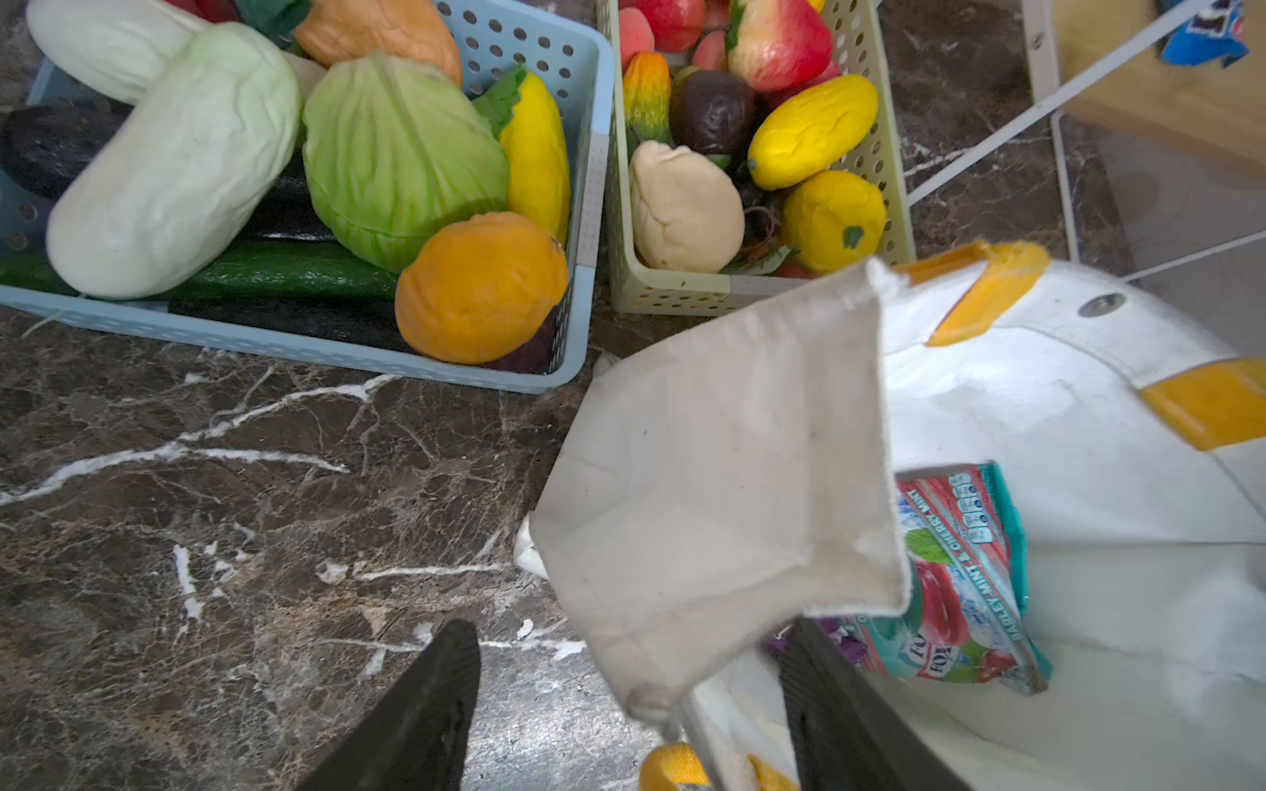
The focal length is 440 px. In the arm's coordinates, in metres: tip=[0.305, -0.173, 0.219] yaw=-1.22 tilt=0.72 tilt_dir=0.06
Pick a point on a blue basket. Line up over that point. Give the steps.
Blue basket: pixel (589, 172)
Going straight down, the gripper lands at: (545, 551)
Gap right in the picture ≈ 0.012 m
Gap up in the picture ≈ 0.203 m
Picture right, in the arm's axes = (cos(yaw), sin(yaw)) = (cos(-1.22), sin(-1.22)) = (0.344, -0.939)
Picture up, in the arm's axes = (-sin(yaw), cos(yaw)) = (0.939, 0.344)
Move = gap right * picture right + gap up * picture up = 0.012 * (0.344, -0.939) + 0.203 * (0.939, 0.344) = (0.195, 0.059) m
Goal = tip + move = (0.305, -0.173) + (0.195, 0.059) = (0.500, -0.114) m
Length of the move = sqrt(0.195^2 + 0.059^2) = 0.204 m
Lined up to begin with (within 0.02 m)? 0.204 >= 0.02, so no
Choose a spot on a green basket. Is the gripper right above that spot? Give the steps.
Green basket: pixel (686, 291)
Going straight down, the gripper lands at: (545, 551)
Gap right in the picture ≈ 0.072 m
Gap up in the picture ≈ 0.143 m
Picture right, in the arm's axes = (cos(yaw), sin(yaw)) = (cos(-1.22), sin(-1.22)) = (0.344, -0.939)
Picture up, in the arm's axes = (-sin(yaw), cos(yaw)) = (0.939, 0.344)
Move = gap right * picture right + gap up * picture up = 0.072 * (0.344, -0.939) + 0.143 * (0.939, 0.344) = (0.159, -0.018) m
Goal = tip + move = (0.305, -0.173) + (0.159, -0.018) = (0.464, -0.191) m
Length of the move = sqrt(0.159^2 + (-0.018)^2) = 0.160 m
Lined up (within 0.02 m)? 0.160 >= 0.02, so no
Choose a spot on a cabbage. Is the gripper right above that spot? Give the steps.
Cabbage: pixel (397, 157)
Going straight down, the gripper lands at: (545, 551)
Gap right in the picture ≈ -0.081 m
Gap up in the picture ≈ 0.174 m
Picture right, in the arm's axes = (cos(yaw), sin(yaw)) = (cos(-1.22), sin(-1.22)) = (0.344, -0.939)
Picture up, in the arm's axes = (-sin(yaw), cos(yaw)) = (0.939, 0.344)
Move = gap right * picture right + gap up * picture up = -0.081 * (0.344, -0.939) + 0.174 * (0.939, 0.344) = (0.136, 0.136) m
Goal = tip + move = (0.305, -0.173) + (0.136, 0.136) = (0.441, -0.037) m
Length of the move = sqrt(0.136^2 + 0.136^2) = 0.192 m
Lined up (within 0.02 m)? 0.192 >= 0.02, so no
